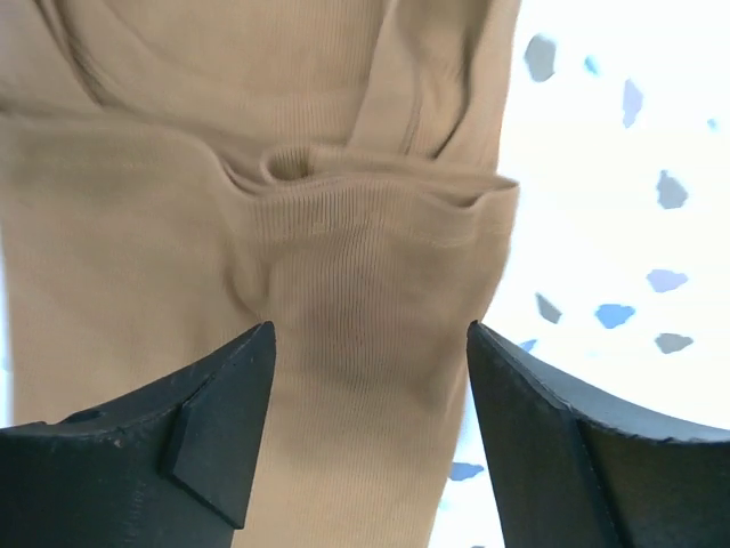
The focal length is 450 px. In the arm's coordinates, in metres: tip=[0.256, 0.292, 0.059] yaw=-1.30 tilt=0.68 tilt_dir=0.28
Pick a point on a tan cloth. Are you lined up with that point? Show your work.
Tan cloth: pixel (221, 166)
Spot straight below the gripper: (371, 310)
Error right in the image ≈ -0.057 m
Error up in the image ≈ 0.057 m
Image right, in the arm's axes = (cos(yaw), sin(yaw)) = (cos(-1.30), sin(-1.30)) = (0.267, -0.964)
Image up, in the arm's axes = (-sin(yaw), cos(yaw)) = (0.964, 0.267)
Move = error right * image right + error up * image up = -0.057 * (0.267, -0.964) + 0.057 * (0.964, 0.267) = (0.040, 0.070) m
Target = tip + move = (0.256, 0.292) + (0.040, 0.070) = (0.296, 0.362) m
Distance to move = sqrt(0.040^2 + 0.070^2) = 0.081 m
Lined up (within 0.02 m)? 0.081 >= 0.02, so no
